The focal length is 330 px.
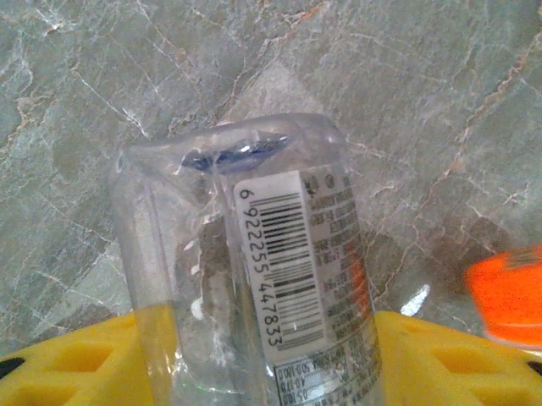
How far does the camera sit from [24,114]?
10.9cm

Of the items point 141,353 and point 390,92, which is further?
point 390,92

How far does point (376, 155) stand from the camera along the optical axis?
0.342 ft

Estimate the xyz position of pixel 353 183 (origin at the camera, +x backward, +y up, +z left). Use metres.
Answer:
(-0.105, 0.005, -0.025)

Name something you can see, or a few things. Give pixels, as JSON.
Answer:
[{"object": "barcode label", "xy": [255, 255]}]

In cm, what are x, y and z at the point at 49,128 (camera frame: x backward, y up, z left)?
(-10.9, 2.4, 7.5)

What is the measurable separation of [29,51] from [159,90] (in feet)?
0.15

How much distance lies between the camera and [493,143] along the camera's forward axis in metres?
0.10

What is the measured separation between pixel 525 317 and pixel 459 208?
0.03 m

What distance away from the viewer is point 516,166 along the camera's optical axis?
102mm

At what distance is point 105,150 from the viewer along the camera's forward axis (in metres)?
0.11

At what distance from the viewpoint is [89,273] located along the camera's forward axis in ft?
0.37

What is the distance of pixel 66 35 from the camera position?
10.6 cm

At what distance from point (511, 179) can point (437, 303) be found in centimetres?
4.6

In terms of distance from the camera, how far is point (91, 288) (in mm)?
114

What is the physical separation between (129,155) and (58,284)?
2.08 inches

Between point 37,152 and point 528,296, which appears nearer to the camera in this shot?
point 528,296
